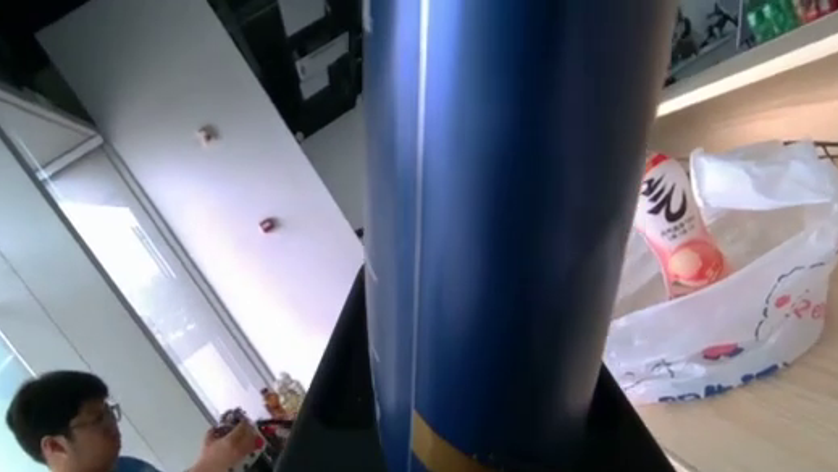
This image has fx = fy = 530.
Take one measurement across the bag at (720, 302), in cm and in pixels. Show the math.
Real size ≈ 23.2 cm
Edge pixels: (693, 397), (766, 143)
Size in pixels = √((766 - 693)² + (397 - 143)²) = 264 px
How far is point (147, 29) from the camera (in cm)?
352.6
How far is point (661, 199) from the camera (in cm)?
50.5
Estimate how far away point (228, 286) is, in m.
3.834
